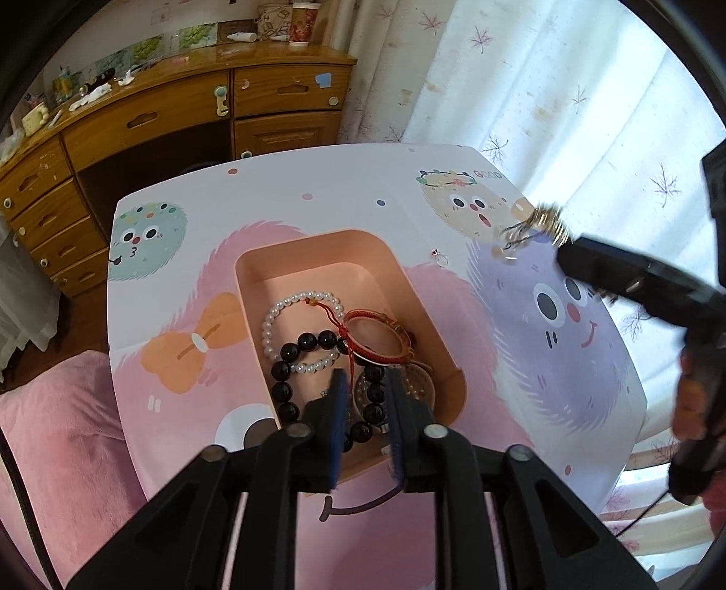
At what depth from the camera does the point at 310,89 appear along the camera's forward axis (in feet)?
1.95

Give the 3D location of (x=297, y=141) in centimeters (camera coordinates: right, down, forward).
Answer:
(-19.9, -51.7, 74.0)

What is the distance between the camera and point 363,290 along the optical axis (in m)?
0.26

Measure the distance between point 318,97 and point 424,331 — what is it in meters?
0.77

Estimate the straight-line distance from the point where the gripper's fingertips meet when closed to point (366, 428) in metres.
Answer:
0.07

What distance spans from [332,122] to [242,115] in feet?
0.93

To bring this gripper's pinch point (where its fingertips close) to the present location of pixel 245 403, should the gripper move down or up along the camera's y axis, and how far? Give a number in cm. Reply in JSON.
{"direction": "down", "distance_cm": 3.8}

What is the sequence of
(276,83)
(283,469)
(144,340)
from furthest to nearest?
(276,83)
(144,340)
(283,469)

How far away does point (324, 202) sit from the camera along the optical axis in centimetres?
30.8

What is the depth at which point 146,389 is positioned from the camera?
171 millimetres

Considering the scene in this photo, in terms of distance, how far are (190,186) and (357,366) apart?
299mm

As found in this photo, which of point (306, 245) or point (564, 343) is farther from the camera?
point (564, 343)

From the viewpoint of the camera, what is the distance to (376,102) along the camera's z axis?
59.4 centimetres

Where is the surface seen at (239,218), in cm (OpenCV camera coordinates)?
(-13.2, -9.7, 27.1)

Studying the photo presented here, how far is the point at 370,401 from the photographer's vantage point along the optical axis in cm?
18.8

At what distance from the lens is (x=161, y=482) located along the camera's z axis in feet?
0.46

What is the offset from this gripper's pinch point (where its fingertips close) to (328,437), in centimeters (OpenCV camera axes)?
(-1.0, 0.4, -5.4)

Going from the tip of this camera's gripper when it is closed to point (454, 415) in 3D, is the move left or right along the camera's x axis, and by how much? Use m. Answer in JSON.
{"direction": "right", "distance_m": 0.064}

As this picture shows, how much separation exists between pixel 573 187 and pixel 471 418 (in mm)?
434

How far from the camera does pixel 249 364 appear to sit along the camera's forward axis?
8.09 inches

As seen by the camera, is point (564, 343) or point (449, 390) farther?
point (564, 343)

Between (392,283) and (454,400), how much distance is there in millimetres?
111

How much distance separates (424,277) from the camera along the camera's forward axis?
0.937 ft

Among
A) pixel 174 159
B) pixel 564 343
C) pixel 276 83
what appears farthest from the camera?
pixel 174 159

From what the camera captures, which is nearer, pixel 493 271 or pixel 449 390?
pixel 449 390

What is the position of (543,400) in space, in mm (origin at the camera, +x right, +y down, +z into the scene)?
(199, 101, 247)

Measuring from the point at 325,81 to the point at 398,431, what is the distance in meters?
0.85
